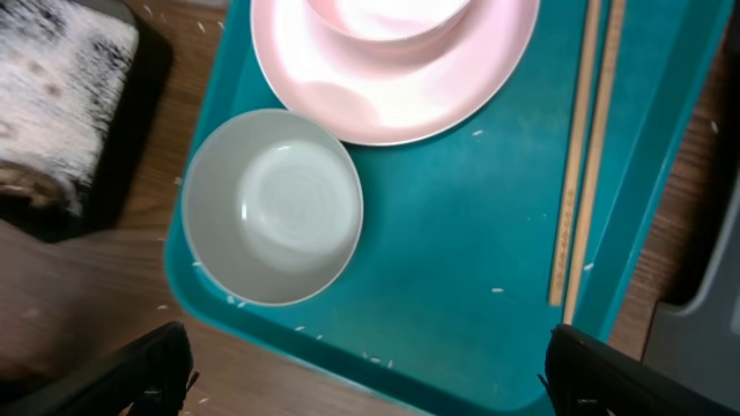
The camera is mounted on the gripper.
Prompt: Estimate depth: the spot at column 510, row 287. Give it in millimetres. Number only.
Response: 245

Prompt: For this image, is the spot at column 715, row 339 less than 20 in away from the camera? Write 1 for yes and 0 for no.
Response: 1

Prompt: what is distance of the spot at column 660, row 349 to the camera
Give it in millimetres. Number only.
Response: 215

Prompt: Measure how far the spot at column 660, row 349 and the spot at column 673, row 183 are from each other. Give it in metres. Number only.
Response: 0.099

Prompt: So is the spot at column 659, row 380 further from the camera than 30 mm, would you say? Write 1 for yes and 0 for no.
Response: 1

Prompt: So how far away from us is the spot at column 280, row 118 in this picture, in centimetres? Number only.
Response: 24.0

